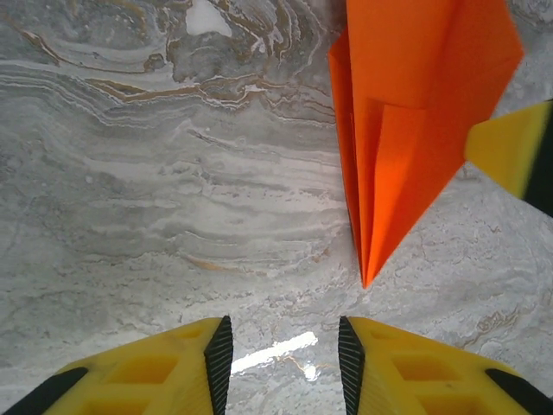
pixel <160, 132> z-depth: 0.14 m.
distance from camera to pixel <435, 263>: 0.22 m.
range to pixel <183, 125>: 0.15 m.
distance between pixel <357, 227> and pixel <345, 150>: 0.04 m.
